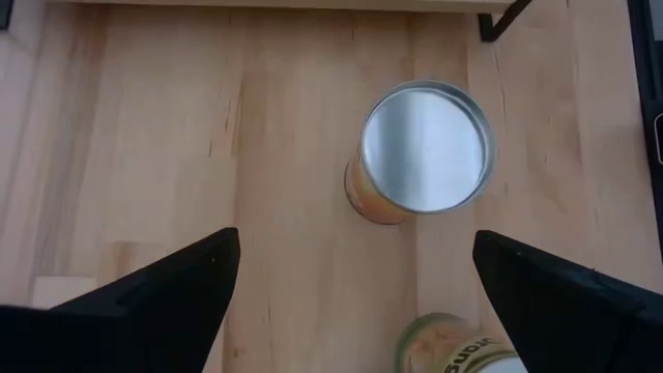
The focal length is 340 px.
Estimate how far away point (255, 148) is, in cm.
25.8
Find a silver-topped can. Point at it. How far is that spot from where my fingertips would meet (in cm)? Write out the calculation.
Where the fingertips would meet: pixel (365, 248), depth ≈ 11.0 cm
Silver-topped can: pixel (425, 150), depth ≈ 16.5 cm
Forward = object depth − fingertip depth = 16.5 − 11.0 = 5.5 cm
Right of the fingertips ≈ 3.5 cm
Down from the fingertips ≈ -3.8 cm
Distance = √(forward² + right² + down²) = √(5.5² + 3.5² + (-3.8)²) = 7.5 cm
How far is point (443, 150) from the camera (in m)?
0.166
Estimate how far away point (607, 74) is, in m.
0.284
